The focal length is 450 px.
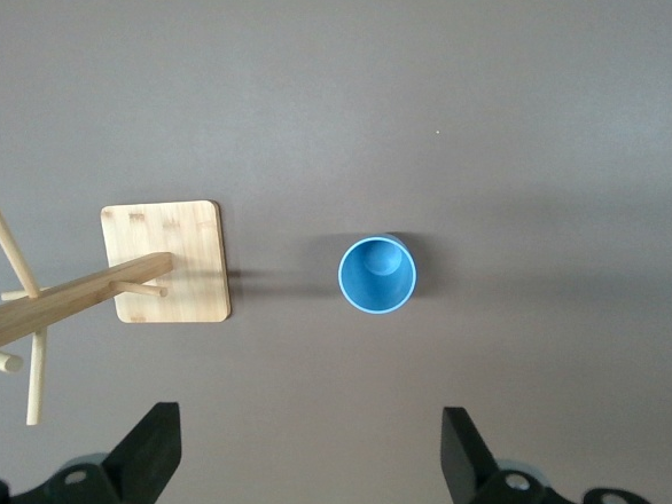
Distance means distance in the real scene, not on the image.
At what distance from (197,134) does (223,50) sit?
0.103 metres

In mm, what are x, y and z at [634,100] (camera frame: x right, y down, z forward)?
(323, -165, 479)

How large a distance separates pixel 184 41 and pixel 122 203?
0.717 ft

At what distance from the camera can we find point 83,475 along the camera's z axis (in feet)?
0.350

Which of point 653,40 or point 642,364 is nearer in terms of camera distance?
point 653,40

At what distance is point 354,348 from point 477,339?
155mm

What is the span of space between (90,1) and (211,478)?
2.152ft

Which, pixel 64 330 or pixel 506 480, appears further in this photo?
pixel 64 330

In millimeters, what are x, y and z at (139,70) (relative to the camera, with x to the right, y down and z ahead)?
(-243, -224, 552)

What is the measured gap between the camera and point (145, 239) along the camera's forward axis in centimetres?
58.0

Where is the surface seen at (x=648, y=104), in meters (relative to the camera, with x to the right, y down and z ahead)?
(0.338, -0.159, 0.478)

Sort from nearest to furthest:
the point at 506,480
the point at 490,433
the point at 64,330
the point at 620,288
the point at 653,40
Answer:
the point at 506,480 → the point at 653,40 → the point at 620,288 → the point at 490,433 → the point at 64,330

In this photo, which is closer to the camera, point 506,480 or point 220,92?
point 506,480

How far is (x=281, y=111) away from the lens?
53.6 centimetres

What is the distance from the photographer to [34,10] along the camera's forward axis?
558mm

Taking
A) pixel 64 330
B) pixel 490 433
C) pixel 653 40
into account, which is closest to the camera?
pixel 653 40

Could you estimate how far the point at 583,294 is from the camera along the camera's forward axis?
20.56 inches

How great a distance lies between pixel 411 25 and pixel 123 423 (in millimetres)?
662

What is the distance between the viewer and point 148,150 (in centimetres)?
56.9

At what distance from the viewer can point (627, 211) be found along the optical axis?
0.499 metres

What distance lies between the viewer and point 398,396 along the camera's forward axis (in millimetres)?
579

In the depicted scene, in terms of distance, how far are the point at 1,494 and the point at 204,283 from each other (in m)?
0.486

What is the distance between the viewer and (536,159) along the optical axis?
1.653 ft
